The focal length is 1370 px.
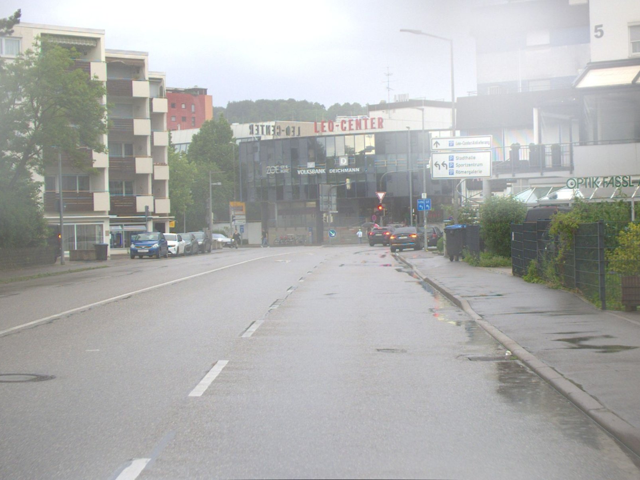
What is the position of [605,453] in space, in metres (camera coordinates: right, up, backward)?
(1.85, -1.38, -8.90)

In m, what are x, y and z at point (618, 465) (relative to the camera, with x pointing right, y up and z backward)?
(1.87, -1.40, -8.61)

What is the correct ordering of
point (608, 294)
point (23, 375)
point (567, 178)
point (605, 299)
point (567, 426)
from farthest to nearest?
point (567, 178), point (605, 299), point (608, 294), point (23, 375), point (567, 426)

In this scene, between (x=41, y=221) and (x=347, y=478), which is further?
(x=41, y=221)

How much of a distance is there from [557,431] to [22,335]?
954 cm

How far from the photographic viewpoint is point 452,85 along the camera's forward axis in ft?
164

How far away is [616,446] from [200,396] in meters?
3.99

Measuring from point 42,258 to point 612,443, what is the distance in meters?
48.1

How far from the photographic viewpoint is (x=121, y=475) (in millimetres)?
8145

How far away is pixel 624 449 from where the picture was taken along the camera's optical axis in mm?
9154

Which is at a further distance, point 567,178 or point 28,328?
point 567,178

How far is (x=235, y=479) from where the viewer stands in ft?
26.5

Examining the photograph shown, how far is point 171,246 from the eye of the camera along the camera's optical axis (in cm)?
7804

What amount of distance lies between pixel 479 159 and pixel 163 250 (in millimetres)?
31713

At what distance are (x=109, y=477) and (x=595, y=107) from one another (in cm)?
4729

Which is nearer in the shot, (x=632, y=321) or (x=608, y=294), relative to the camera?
(x=632, y=321)

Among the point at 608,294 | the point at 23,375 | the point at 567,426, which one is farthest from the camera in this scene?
the point at 608,294

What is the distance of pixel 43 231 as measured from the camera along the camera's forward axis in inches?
2225

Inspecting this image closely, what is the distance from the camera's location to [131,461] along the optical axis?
8.58 meters

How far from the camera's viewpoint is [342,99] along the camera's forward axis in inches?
1988

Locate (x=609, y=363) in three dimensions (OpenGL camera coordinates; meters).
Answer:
(2.85, -1.21, -13.53)

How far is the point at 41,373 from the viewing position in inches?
529

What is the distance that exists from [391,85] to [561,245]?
23738 mm
